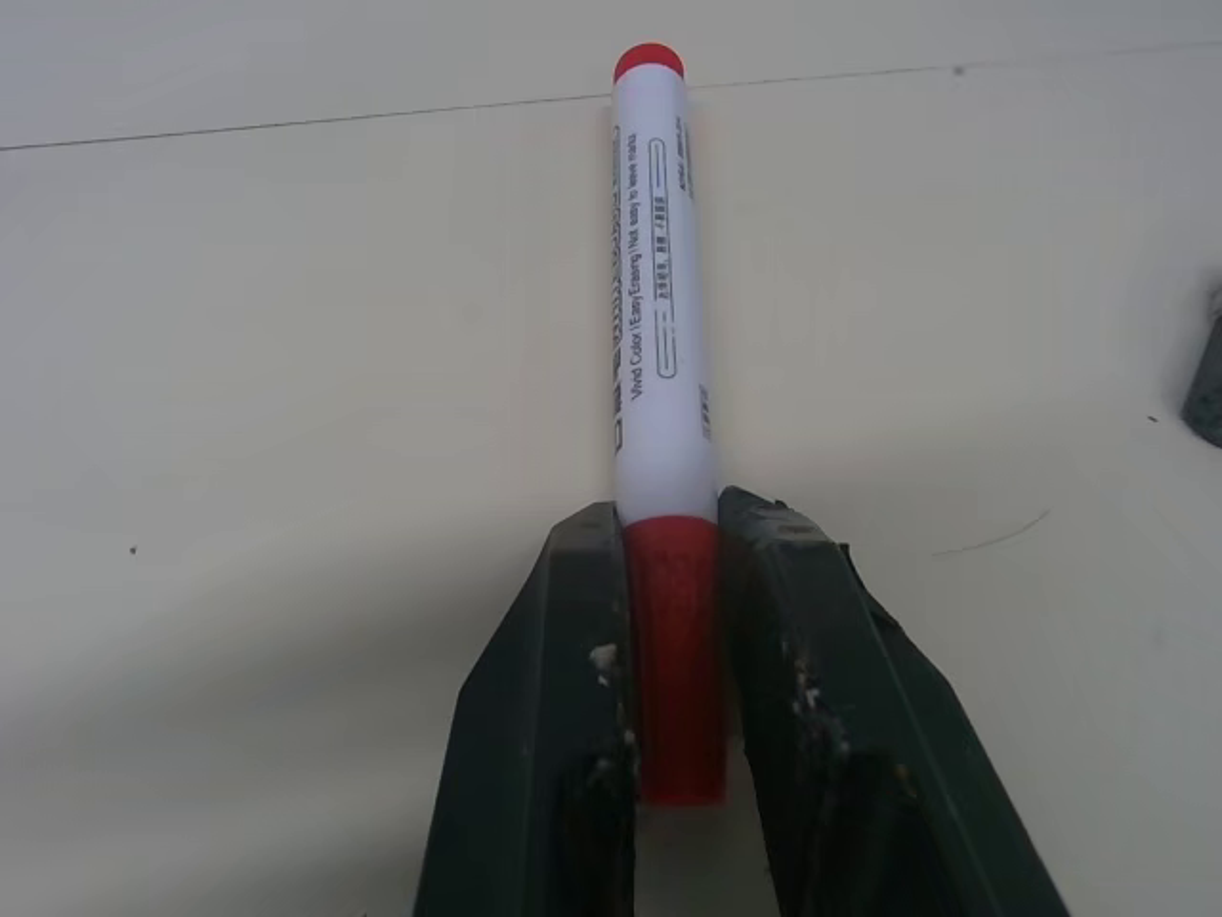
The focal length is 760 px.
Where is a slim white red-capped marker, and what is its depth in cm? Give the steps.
Position in the image: (663, 438)
Edges: (615, 426), (708, 423)
Size in pixels = √((708 − 615)² + (426 − 423)²) = 93 px
Real size ≈ 1.3 cm
Depth = focal length × real size / size in pixels = 760 × 1.3 / 93 = 10.6 cm
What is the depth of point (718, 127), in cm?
14.5
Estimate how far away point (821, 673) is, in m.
0.064
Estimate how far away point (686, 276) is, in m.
0.115
